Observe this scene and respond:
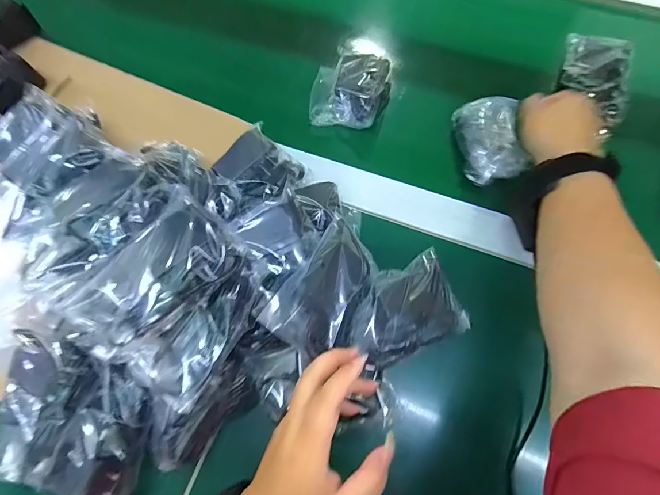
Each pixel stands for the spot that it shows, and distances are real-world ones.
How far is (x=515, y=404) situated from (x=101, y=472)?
392mm

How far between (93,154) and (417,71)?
0.494m

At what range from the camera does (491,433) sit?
36.7 cm

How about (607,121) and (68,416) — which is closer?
(68,416)

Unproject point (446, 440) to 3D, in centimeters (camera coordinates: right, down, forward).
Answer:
(13.0, 21.5, 39.6)

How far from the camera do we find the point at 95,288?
0.267 m

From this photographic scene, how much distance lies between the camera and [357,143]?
495 millimetres

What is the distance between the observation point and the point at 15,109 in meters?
0.367

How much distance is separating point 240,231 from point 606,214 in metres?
0.292

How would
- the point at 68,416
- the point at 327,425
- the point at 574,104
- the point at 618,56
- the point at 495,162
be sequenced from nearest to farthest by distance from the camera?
the point at 327,425 → the point at 68,416 → the point at 574,104 → the point at 495,162 → the point at 618,56

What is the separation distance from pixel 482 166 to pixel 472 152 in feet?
0.075

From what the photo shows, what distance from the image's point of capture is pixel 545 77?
532 mm

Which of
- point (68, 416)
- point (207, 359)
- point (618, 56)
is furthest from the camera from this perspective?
point (618, 56)

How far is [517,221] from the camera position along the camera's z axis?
0.360 m

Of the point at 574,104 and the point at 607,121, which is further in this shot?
the point at 607,121

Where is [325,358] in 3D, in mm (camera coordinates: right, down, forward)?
(-4, 81, 260)

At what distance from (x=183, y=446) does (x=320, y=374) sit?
0.504ft

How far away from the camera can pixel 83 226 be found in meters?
0.282

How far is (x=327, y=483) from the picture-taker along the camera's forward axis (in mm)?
223

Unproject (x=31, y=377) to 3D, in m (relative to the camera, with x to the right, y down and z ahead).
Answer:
(-0.265, 0.116, 0.316)

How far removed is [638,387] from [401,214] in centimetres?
24.8

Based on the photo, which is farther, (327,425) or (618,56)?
(618,56)

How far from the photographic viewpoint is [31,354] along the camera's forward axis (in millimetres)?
324
